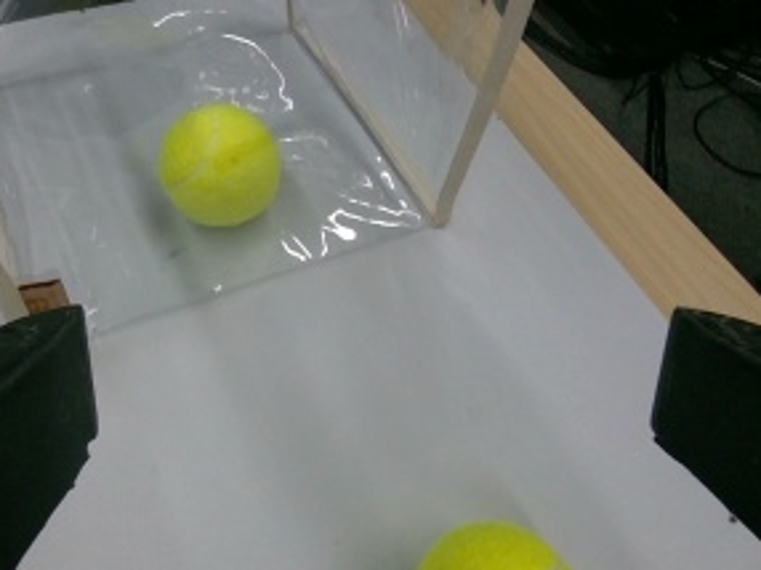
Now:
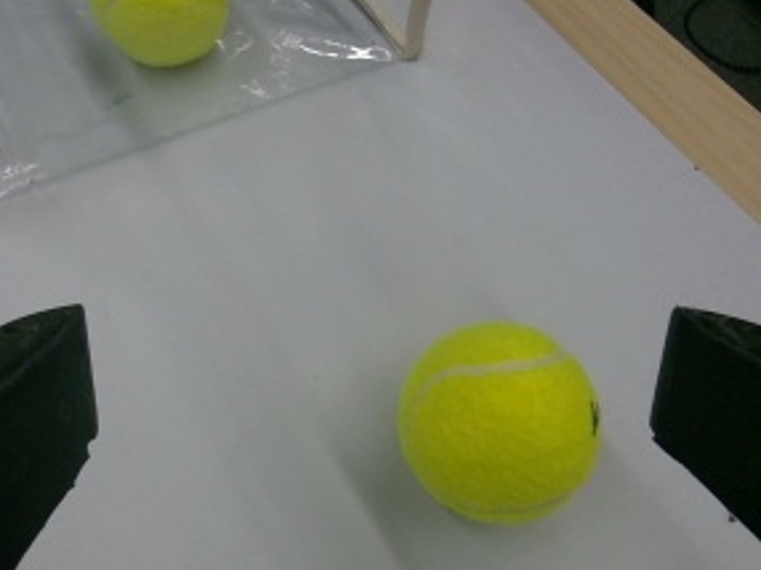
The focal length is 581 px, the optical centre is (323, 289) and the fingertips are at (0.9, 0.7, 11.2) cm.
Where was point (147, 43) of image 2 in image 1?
[205, 205]
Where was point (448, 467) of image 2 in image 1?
out of view
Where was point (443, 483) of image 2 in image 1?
out of view
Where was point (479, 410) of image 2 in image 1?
out of view
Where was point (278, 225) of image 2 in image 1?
[310, 389]
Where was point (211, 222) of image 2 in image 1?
[250, 382]
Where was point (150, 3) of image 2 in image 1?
[210, 168]
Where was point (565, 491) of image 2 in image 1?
out of view
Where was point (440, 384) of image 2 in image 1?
out of view
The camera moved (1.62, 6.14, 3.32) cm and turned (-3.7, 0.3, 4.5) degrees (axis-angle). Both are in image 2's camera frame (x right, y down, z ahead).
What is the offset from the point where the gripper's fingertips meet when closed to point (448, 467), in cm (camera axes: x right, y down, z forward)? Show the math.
In image 1: out of view, so can't triangulate
Estimated depth ≈ 17.6 cm
Right of the camera = (x − centre x) × depth ÷ focal length = (448 − 323) × 17.6 ÷ 581 = 3.8 cm
Down from the camera = (y − centre y) × depth ÷ focal length = (467 − 289) × 17.6 ÷ 581 = 5.4 cm
Offset = (right, down, depth) − fingertips = (3.8, 5.4, 17.6) − (0.9, 0.7, 11.2) = (2.9, 4.7, 6.4) cm
Would closing now pinch that exact spot? no
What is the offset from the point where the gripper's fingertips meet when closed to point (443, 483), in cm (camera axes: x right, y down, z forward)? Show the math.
In image 1: out of view, so can't triangulate
Estimated depth ≈ 18.0 cm
Right of the camera = (x − centre x) × depth ÷ focal length = (443 − 323) × 18.0 ÷ 581 = 3.7 cm
Down from the camera = (y − centre y) × depth ÷ focal length = (483 − 289) × 18.0 ÷ 581 = 6.0 cm
Offset = (right, down, depth) − fingertips = (3.7, 6.0, 18.0) − (0.9, 0.7, 11.2) = (2.8, 5.3, 6.8) cm
Would closing now pinch that exact spot? no
